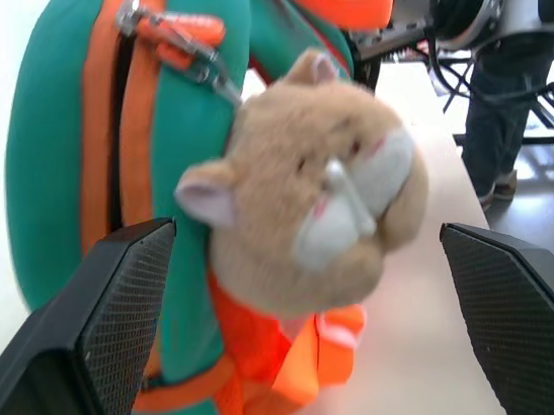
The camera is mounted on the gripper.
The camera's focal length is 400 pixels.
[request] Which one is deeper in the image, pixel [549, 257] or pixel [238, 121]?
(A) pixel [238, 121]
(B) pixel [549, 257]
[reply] A
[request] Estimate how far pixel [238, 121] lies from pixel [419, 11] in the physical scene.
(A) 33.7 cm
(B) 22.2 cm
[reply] B
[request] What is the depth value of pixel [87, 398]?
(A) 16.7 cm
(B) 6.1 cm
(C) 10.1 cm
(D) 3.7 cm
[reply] B
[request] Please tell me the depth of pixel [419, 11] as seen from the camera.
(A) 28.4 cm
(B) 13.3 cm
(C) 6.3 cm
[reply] A
